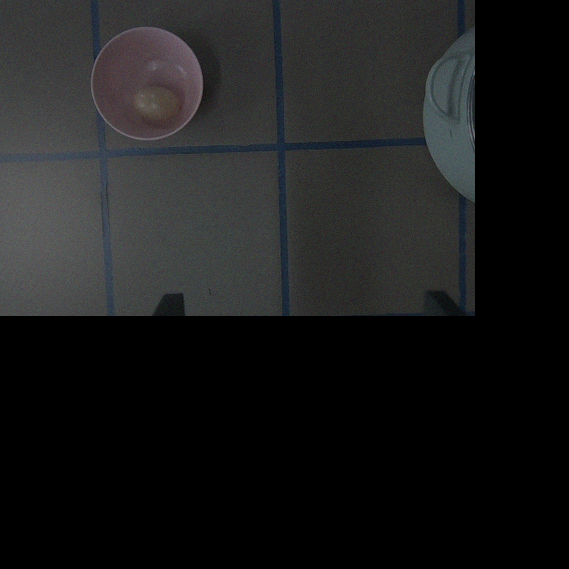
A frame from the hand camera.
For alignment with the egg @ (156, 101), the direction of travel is left.
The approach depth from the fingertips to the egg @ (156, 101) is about 0.337 m.
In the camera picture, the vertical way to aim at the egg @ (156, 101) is up.
